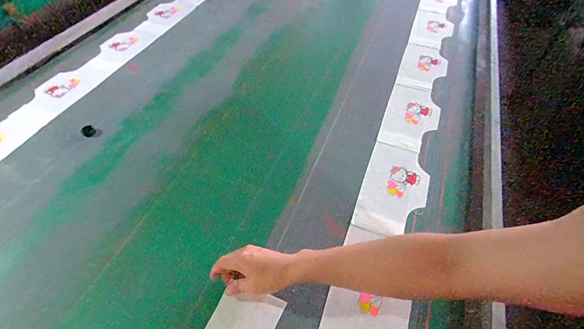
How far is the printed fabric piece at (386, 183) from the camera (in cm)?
71.1
